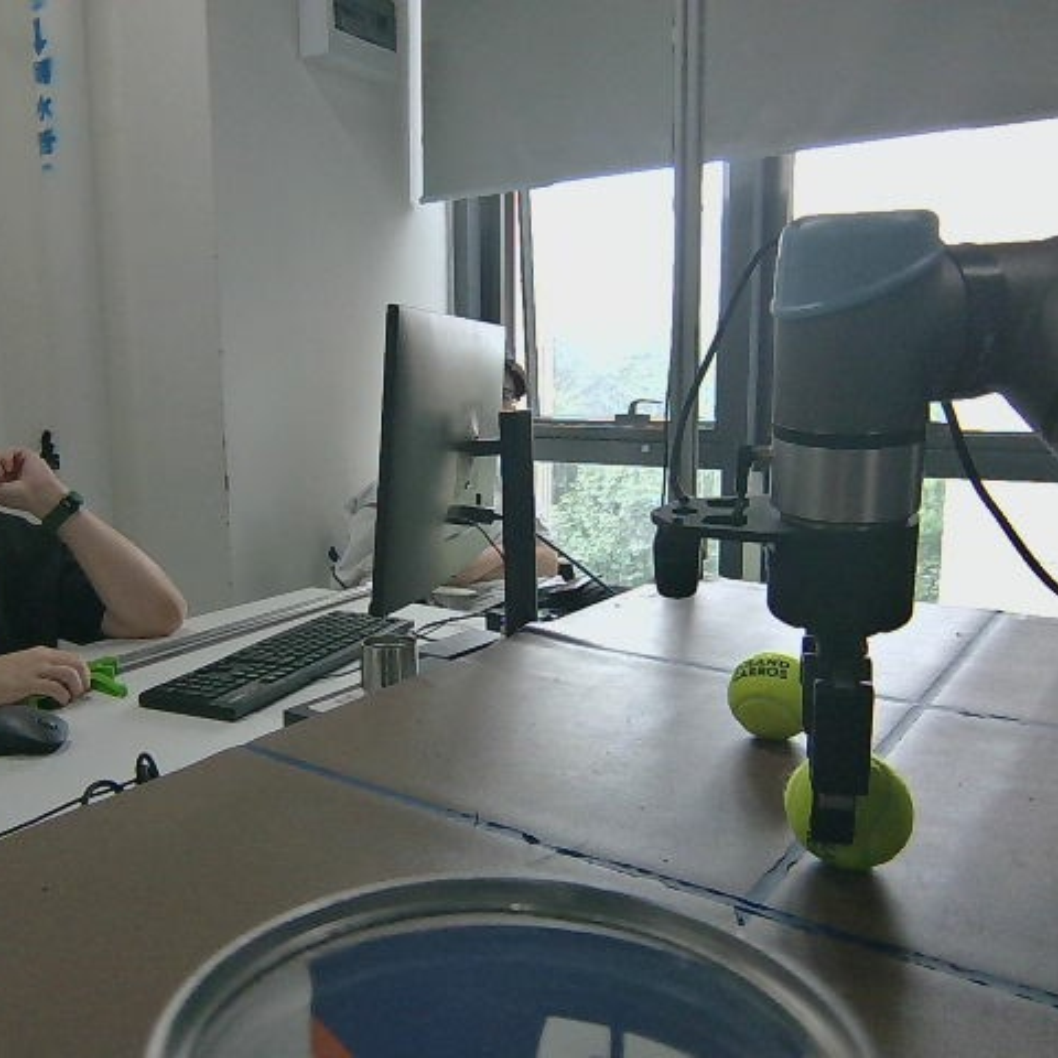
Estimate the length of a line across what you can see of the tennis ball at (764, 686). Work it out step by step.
Physical size ~ 6.2 cm
Edges: (764, 653), (764, 737)
Apparent size = 737 - 653 = 84 px
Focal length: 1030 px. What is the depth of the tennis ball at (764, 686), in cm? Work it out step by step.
Depth = focal length * physical size / apparent size = 1030 * 6.2 / 84 = 76.0 cm
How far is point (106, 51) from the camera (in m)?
2.364
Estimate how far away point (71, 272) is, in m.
2.436
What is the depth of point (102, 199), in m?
2.439
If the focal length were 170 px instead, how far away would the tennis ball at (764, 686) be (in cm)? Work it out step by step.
Depth = focal length * physical size / apparent size = 170 * 6.2 / 84 = 12.5 cm
